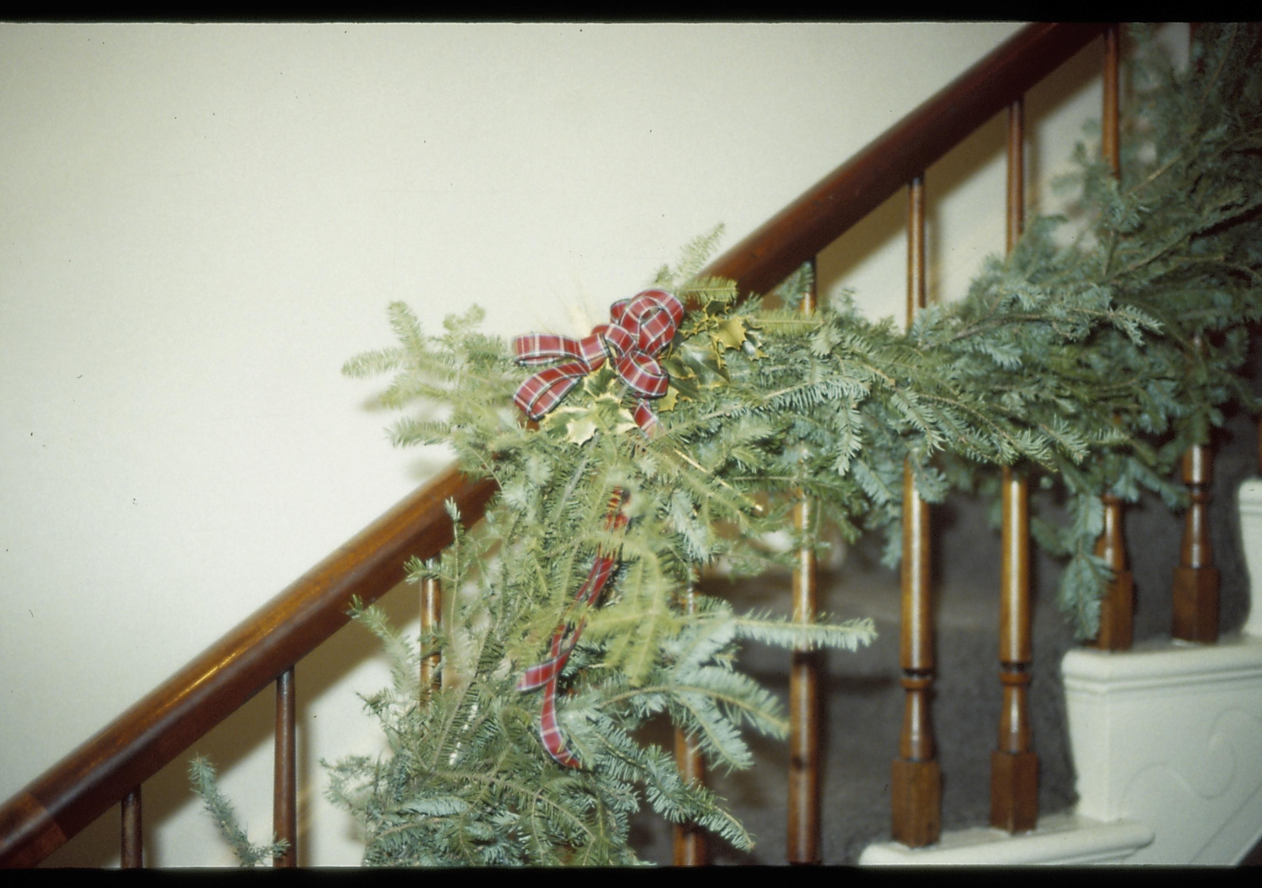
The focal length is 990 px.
How long would a straight line from the wooden baluster at <1016, 599> to the red plaid ribbon streamer at <571, 641> be?
58.4 cm or so.

I need the length of the wooden baluster at <1016, 599>.
85.1 cm.

Is the wooden baluster at <1016, 599> nearer to the camera than the red plaid ribbon streamer at <571, 641>, or the other way round?
The red plaid ribbon streamer is closest.

